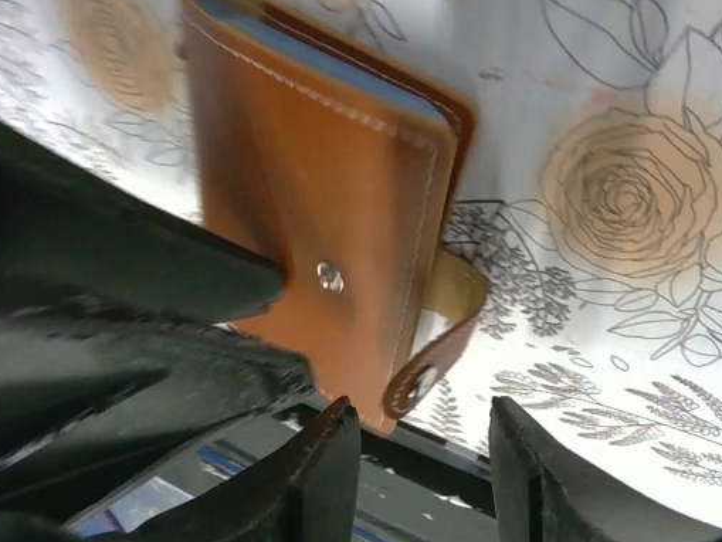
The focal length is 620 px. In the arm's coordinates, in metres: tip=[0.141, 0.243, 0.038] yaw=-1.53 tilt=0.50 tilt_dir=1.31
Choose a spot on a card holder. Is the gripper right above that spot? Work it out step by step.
Card holder: pixel (331, 135)
Spot straight below the gripper: (477, 332)
Gap right in the picture ≈ -0.028 m
Gap up in the picture ≈ 0.058 m
Picture right, in the arm's axes = (cos(yaw), sin(yaw)) = (cos(-1.53), sin(-1.53)) = (0.041, -0.999)
Picture up, in the arm's axes = (-sin(yaw), cos(yaw)) = (0.999, 0.041)
Move = gap right × picture right + gap up × picture up = -0.028 × (0.041, -0.999) + 0.058 × (0.999, 0.041) = (0.057, 0.030) m
Goal = tip + move = (0.141, 0.243) + (0.057, 0.030) = (0.198, 0.273) m
Distance to move = √(0.057² + 0.030²) = 0.064 m
Lined up (within 0.02 m)? 0.064 ≥ 0.02, so no
